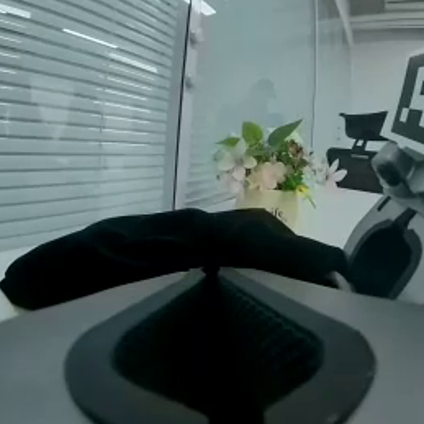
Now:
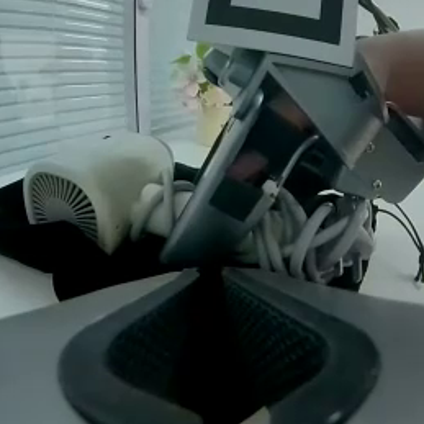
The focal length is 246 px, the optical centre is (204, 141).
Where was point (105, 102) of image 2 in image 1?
[144, 174]
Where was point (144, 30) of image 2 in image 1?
[189, 107]
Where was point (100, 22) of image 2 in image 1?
[144, 94]
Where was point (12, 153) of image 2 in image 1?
[42, 219]
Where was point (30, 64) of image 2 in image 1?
[75, 131]
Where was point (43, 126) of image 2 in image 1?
[80, 195]
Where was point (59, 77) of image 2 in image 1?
[102, 147]
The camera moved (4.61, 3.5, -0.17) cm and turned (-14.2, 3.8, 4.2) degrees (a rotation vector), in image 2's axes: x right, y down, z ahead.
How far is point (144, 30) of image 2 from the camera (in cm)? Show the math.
In image 1: (189, 107)
Lens distortion: too large to triangulate
Estimated depth ≈ 46.6 cm
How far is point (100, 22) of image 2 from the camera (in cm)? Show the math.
In image 1: (144, 94)
Lens distortion: too large to triangulate
Estimated depth ≈ 41.5 cm
